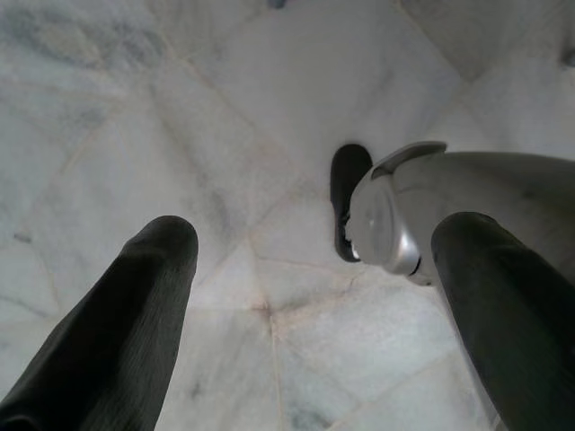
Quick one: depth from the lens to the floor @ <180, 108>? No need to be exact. Approximately 57 centimetres.
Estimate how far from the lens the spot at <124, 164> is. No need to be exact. Approximately 59 centimetres.
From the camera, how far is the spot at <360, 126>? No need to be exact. Approximately 57 centimetres.
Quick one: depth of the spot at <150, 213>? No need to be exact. Approximately 60 centimetres.
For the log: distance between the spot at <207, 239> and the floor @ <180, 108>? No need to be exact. Approximately 21 centimetres.
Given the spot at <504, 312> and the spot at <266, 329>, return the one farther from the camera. The spot at <266, 329>.
